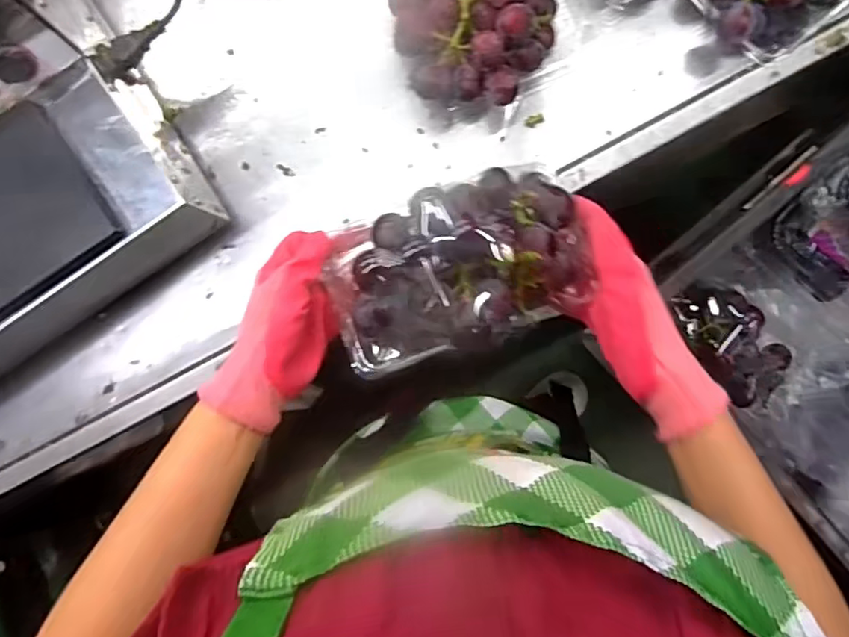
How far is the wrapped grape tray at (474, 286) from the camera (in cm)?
39.7
